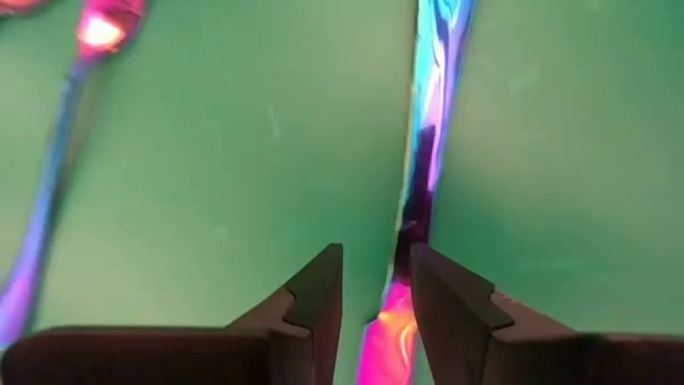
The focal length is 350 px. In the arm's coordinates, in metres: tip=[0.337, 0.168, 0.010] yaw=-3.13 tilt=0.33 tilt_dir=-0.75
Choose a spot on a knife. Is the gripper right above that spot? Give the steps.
Knife: at (429, 160)
Spot straight below the gripper: (382, 243)
Error right in the image ≈ 0.015 m
Error up in the image ≈ 0.029 m
Image right, in the arm's axes = (cos(yaw), sin(yaw)) = (cos(-3.13), sin(-3.13)) = (-1.000, -0.012)
Image up, in the arm's axes = (-sin(yaw), cos(yaw)) = (0.012, -1.000)
Move = error right × image right + error up × image up = 0.015 × (-1.000, -0.012) + 0.029 × (0.012, -1.000) = (-0.015, -0.029) m
Goal = tip + move = (0.337, 0.168) + (-0.015, -0.029) = (0.322, 0.139) m
Length of the move = √((-0.015)² + (-0.029)²) = 0.033 m
Lined up (within 0.02 m)? 0.033 ≥ 0.02, so no
